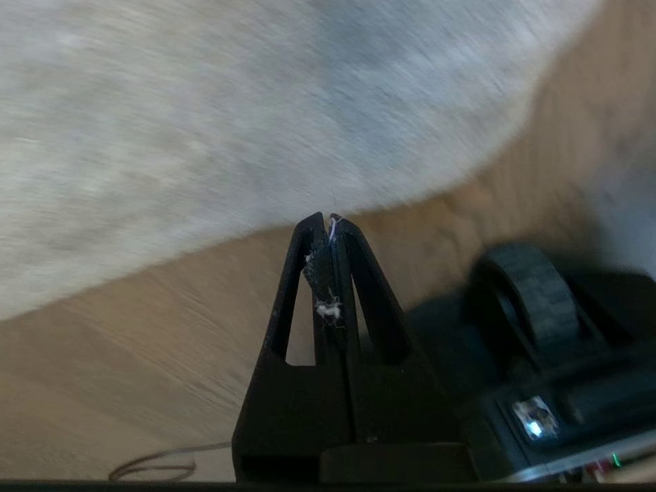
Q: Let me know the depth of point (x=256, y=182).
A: Close to 38 cm.
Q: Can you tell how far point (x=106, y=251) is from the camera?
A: Estimated at 38 cm.
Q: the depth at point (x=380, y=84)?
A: Approximately 34 cm.
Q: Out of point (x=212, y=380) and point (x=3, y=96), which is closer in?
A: It looks like point (x=3, y=96) is nearer.
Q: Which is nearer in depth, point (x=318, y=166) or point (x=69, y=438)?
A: Going with point (x=318, y=166).
